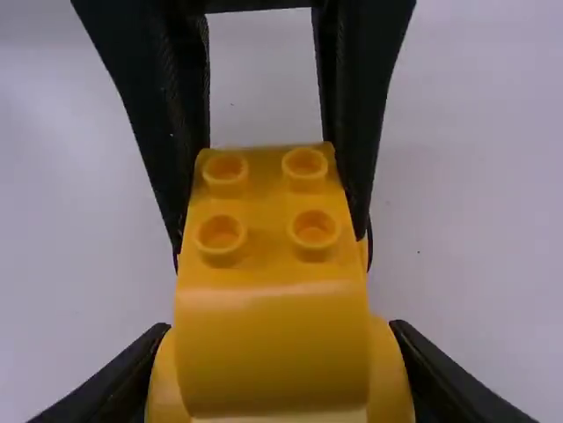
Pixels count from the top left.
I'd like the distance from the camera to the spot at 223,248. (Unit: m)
~0.067 m
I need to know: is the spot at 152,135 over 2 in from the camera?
yes
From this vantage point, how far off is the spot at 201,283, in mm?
~64 mm
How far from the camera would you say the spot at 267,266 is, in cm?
~6.6 cm
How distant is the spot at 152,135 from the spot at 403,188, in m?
~0.114 m
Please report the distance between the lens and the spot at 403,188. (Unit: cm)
~15.0 cm
